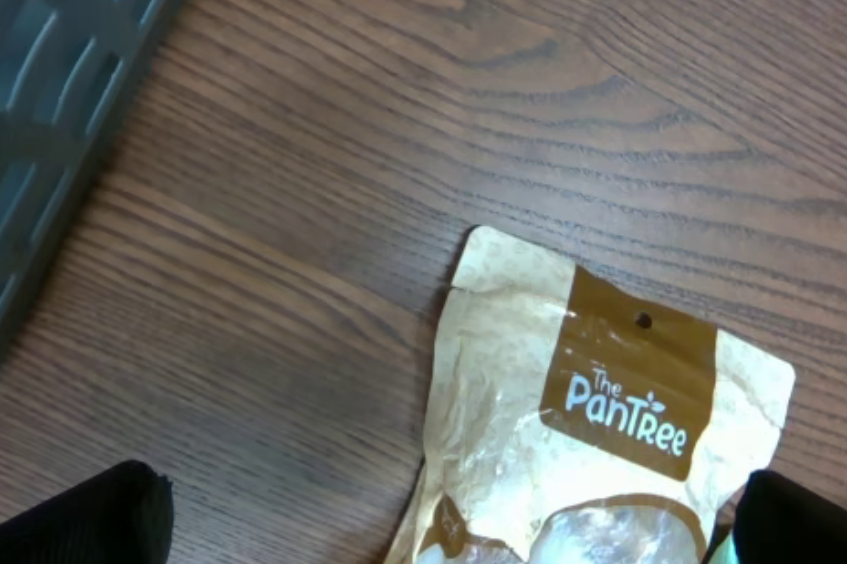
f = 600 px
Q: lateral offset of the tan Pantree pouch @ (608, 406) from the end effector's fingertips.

With respect to the gripper tips, the lateral displacement of the tan Pantree pouch @ (608, 406) is 6.0 cm to the right.

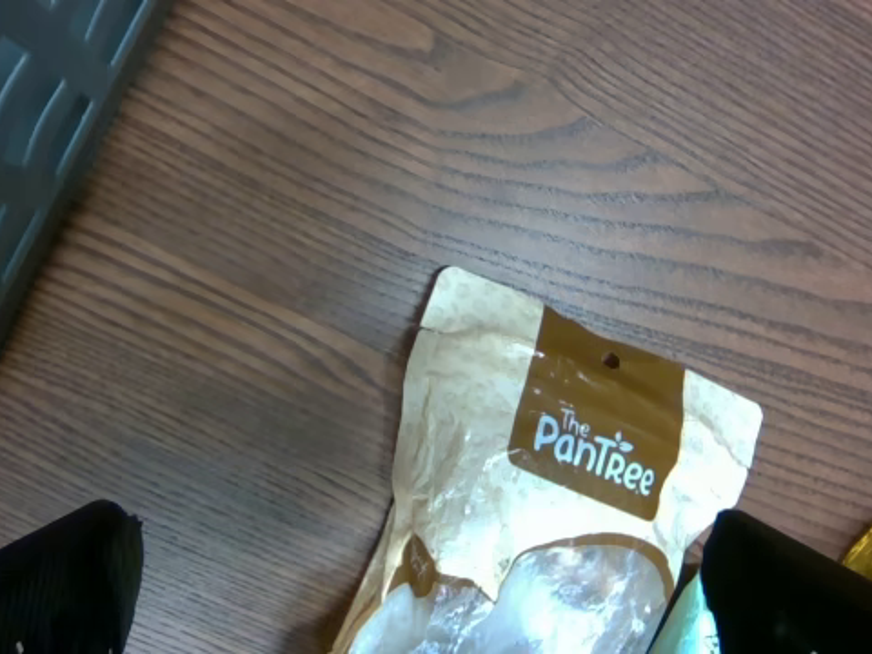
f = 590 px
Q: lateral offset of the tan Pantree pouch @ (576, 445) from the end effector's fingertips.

With respect to the gripper tips, the lateral displacement of the tan Pantree pouch @ (576, 445) is 6.0 cm to the right.

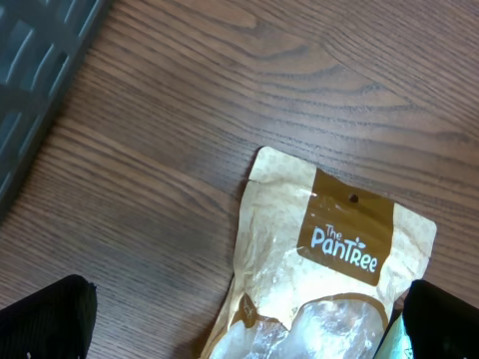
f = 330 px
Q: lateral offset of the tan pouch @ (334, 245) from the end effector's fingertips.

With respect to the gripper tips, the lateral displacement of the tan pouch @ (334, 245) is 6.0 cm to the right.

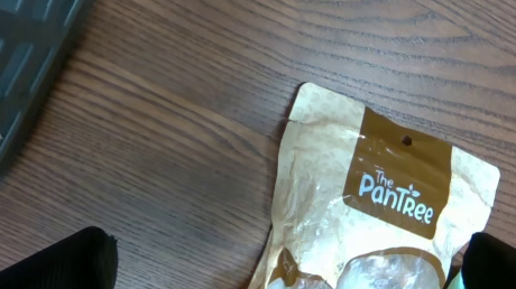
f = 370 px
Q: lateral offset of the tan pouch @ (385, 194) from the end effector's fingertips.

With respect to the gripper tips, the lateral displacement of the tan pouch @ (385, 194) is 6.0 cm to the right.

